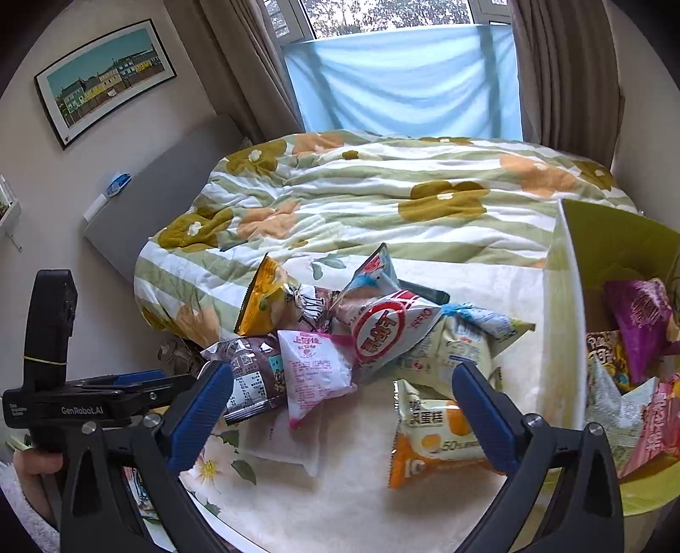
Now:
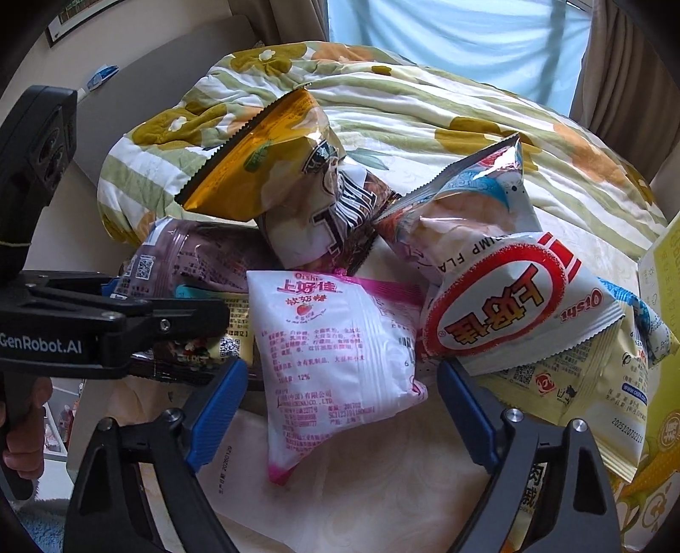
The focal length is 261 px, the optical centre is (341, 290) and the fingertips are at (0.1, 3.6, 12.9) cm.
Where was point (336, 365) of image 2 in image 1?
[321, 375]
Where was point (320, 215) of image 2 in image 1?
[300, 319]
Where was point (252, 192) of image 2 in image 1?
[267, 319]
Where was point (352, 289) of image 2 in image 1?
[325, 341]
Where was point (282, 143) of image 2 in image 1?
[271, 294]
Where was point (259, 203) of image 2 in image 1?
[271, 322]
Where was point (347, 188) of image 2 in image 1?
[307, 301]
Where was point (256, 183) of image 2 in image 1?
[268, 314]
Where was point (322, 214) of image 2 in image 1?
[300, 318]
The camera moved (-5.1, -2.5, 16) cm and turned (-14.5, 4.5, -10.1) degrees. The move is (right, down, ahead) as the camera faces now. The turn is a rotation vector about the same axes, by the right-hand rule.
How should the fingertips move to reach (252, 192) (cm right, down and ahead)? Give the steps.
Match in image 1: (267, 319)
Lens distortion: too large to triangulate
Estimated depth ~ 11.7 cm
Right of the camera ~ -4.4 cm
Down from the camera ~ -4.8 cm
From the fingertips = (right, down, depth) - fingertips = (-4.4, -4.8, 11.7) - (0.1, 3.6, 12.9) = (-4.5, -8.4, -1.2) cm
Would closing now pinch that exact spot? no
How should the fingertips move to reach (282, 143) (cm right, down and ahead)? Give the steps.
Match in image 1: (271, 294)
Lens distortion: too large to triangulate
Estimated depth ~ 11.0 cm
Right of the camera ~ -2.9 cm
Down from the camera ~ -7.1 cm
From the fingertips = (right, down, depth) - fingertips = (-2.9, -7.1, 11.0) - (0.1, 3.6, 12.9) = (-3.0, -10.7, -1.9) cm
Would closing now pinch that exact spot? no
